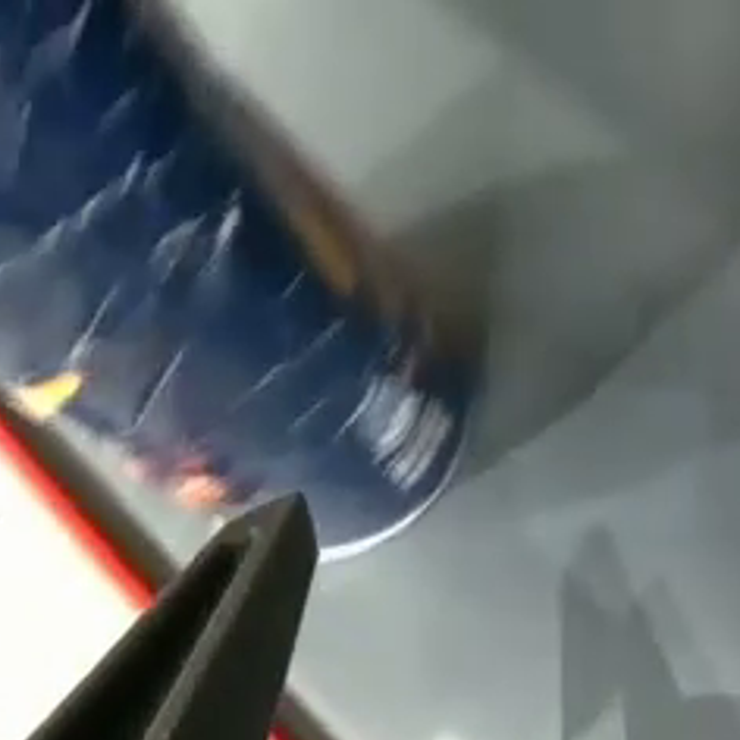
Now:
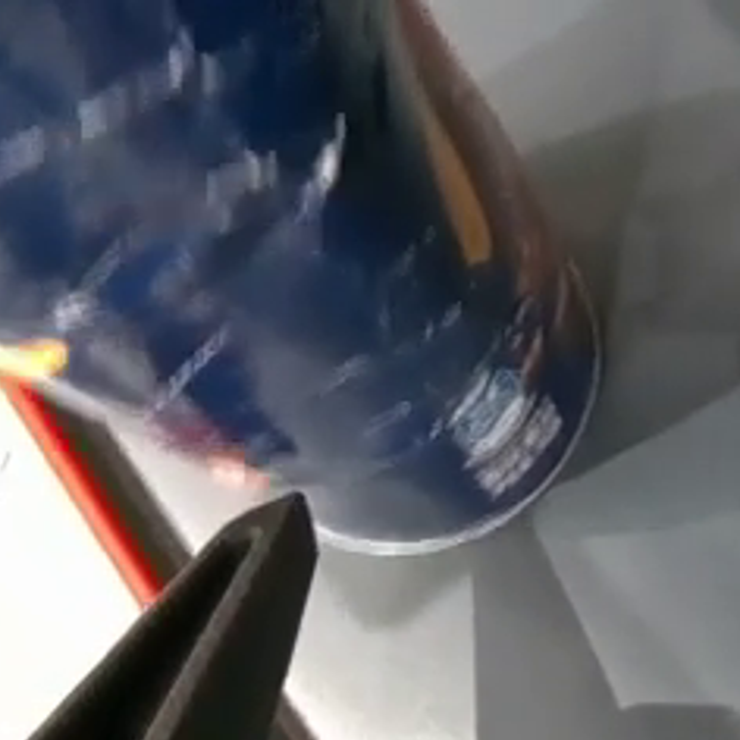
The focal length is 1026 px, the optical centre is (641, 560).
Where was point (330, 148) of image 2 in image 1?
[232, 213]
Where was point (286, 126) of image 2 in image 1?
[201, 200]
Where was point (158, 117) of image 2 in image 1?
[124, 202]
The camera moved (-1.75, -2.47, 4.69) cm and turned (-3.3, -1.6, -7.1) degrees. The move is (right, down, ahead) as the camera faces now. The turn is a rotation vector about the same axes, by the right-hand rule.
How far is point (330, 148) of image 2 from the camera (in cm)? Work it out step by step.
In image 1: (232, 213)
Lens distortion: small
With the camera's turn undone = (232, 213) rotated by (3.3, 1.6, 7.1) degrees = (306, 103)
Shift in y = 103 - 148 = -45 px
Pixels from centre = 103 - 560 = -457 px
Depth = (focal length * move down - pixels from centre * move ahead) / shift = (1026 * (-2.47) - (-457) * 4.69) / (-45) = (-2534.22 - (-2143.33)) / (-45) = -390.89 / (-45) = 8.7 cm
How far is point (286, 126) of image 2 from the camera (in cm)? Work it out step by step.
In image 1: (201, 200)
Lens distortion: small
With the camera's turn undone = (201, 200) rotated by (3.3, 1.6, 7.1) degrees = (276, 86)
Shift in y = 86 - 126 = -40 px
Pixels from centre = 86 - 560 = -474 px
Depth = (focal length * move down - pixels from centre * move ahead) / shift = (1026 * (-2.47) - (-474) * 4.69) / (-40) = (-2534.22 - (-2223.06)) / (-40) = -311.16 / (-40) = 7.8 cm
